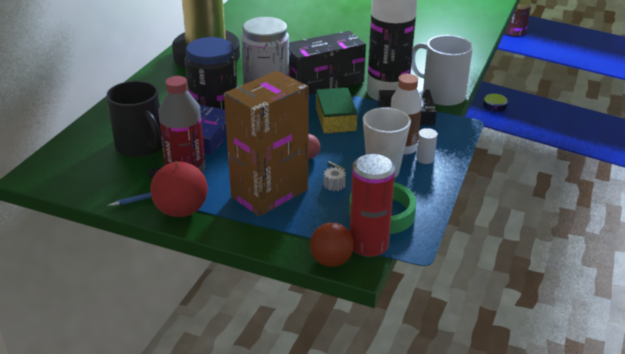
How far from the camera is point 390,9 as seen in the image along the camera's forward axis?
1259 millimetres

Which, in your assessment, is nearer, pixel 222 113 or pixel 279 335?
pixel 222 113

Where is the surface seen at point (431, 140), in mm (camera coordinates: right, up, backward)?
(182, 56, -1178)

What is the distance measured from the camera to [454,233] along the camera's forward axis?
225.8 cm

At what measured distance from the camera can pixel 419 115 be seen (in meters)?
1.192

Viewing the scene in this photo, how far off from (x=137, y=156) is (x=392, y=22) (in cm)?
46.9

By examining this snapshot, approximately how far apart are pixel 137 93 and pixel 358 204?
18.08 inches

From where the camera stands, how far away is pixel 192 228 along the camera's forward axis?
3.515 ft

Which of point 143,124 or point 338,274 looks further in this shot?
point 143,124

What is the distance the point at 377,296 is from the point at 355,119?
1.221ft

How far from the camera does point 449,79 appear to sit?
132.4 cm

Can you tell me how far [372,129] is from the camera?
3.644ft

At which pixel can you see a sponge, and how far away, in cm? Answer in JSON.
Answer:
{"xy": [336, 110], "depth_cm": 126.1}

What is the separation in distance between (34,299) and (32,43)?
478mm

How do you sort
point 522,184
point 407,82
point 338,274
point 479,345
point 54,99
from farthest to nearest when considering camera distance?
point 522,184
point 479,345
point 54,99
point 407,82
point 338,274

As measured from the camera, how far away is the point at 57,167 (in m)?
1.191

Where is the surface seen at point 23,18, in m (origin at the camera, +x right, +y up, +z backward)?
(-0.463, 0.254, -1.232)

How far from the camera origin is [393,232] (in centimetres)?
106.1
